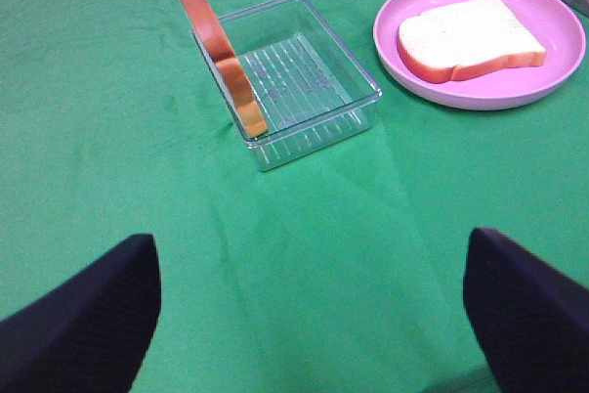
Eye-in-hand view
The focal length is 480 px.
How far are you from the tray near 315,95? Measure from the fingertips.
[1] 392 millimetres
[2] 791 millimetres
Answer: [1] 392 millimetres
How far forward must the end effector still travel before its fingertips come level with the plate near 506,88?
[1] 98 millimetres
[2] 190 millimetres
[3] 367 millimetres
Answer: [3] 367 millimetres
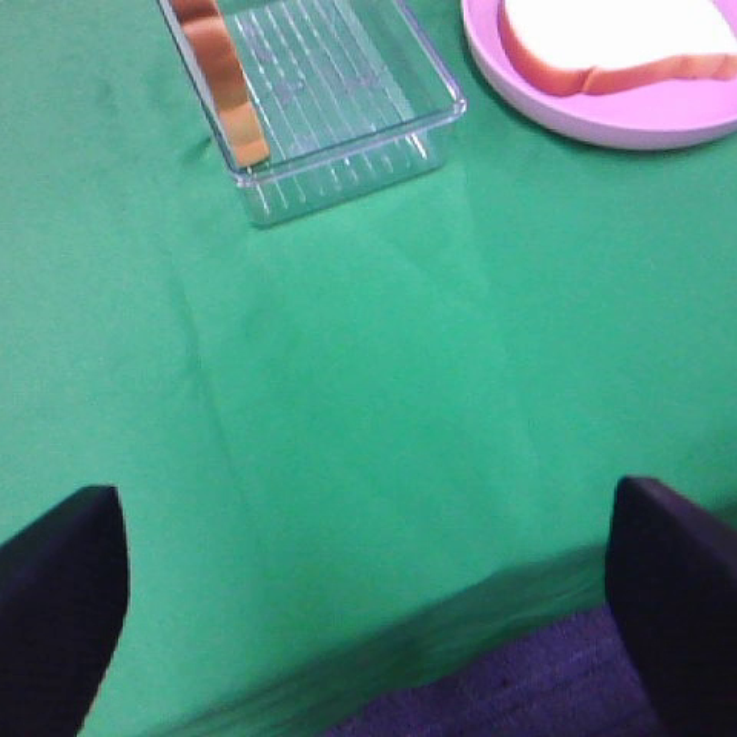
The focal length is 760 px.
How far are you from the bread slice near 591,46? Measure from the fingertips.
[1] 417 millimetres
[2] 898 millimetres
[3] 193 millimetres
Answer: [1] 417 millimetres
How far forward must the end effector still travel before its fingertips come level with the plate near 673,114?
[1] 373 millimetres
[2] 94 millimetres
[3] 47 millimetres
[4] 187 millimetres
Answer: [1] 373 millimetres
